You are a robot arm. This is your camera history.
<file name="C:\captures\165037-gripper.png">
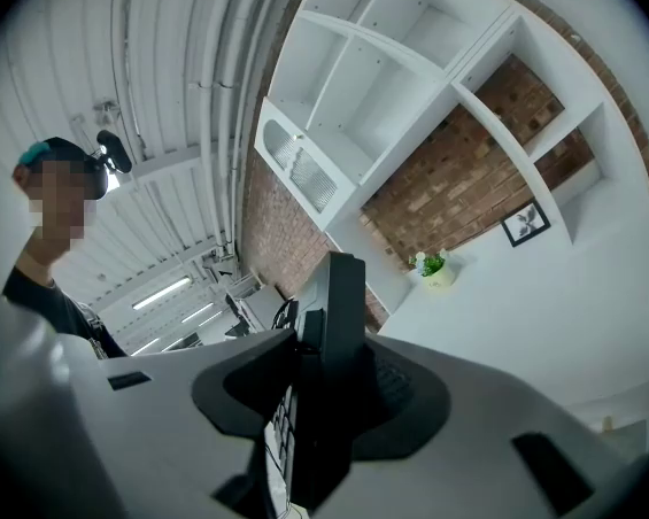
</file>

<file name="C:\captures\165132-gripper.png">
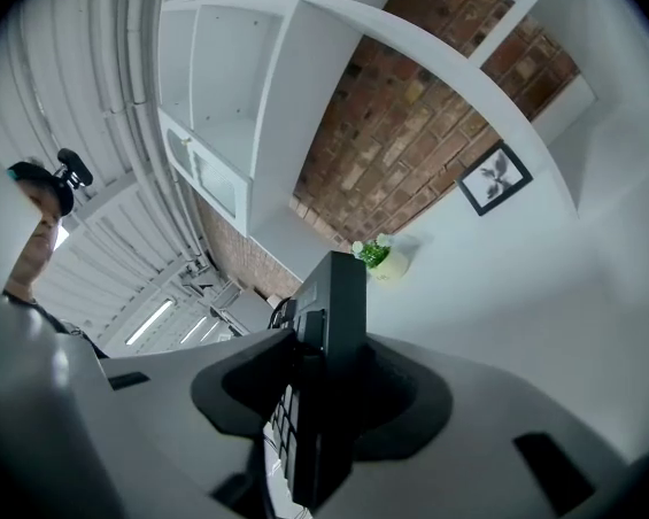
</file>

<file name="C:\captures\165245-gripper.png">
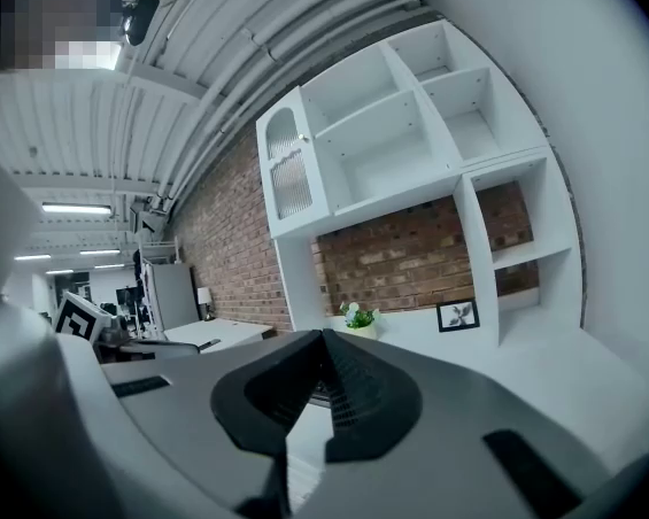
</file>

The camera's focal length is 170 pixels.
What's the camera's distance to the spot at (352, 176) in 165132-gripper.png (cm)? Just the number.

59.3

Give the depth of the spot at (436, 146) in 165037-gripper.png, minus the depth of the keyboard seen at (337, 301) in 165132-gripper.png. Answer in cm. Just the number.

45.5

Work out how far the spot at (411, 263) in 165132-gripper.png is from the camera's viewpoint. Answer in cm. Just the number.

52.0

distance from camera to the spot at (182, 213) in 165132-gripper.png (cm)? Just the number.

173.7

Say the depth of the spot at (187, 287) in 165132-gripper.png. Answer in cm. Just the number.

341.0

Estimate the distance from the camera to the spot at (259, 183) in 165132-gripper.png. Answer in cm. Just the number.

45.3

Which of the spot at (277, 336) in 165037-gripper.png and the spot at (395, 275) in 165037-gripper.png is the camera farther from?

spot at (395, 275) in 165037-gripper.png

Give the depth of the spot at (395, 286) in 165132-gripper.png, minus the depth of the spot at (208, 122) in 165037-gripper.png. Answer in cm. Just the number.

-46.7

